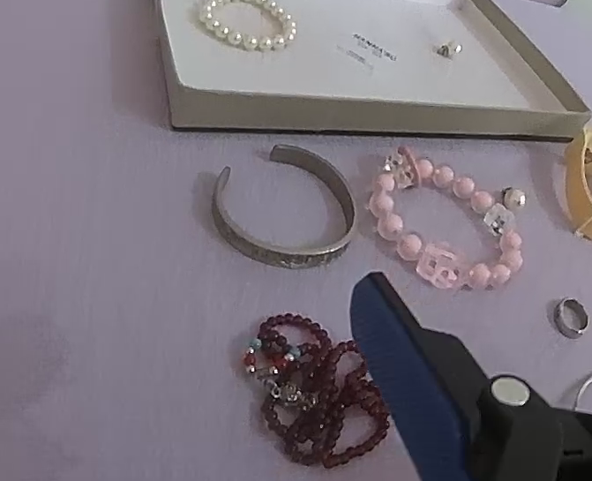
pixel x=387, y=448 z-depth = 19.2 cm
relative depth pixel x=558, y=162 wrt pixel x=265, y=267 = 11.8 cm
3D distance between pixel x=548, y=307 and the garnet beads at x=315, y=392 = 13.9 cm
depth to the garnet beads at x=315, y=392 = 19.4 cm
